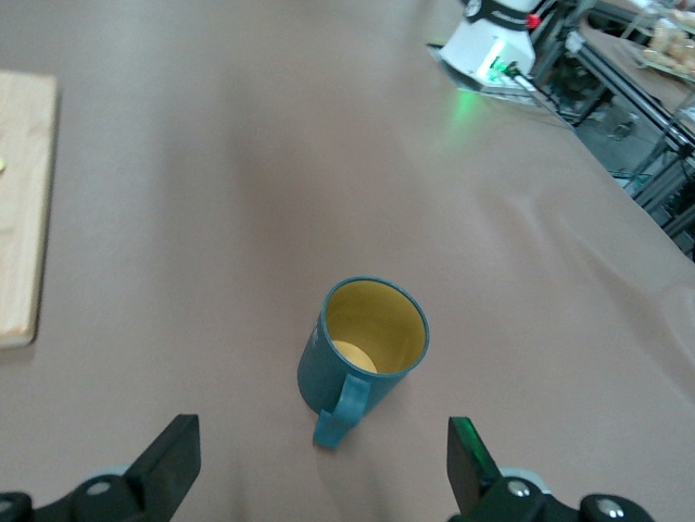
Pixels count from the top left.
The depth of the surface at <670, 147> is 123.6 centimeters.
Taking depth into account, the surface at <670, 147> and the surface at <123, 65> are 142.6 centimeters apart.
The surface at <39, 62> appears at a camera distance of 50.9 centimeters.
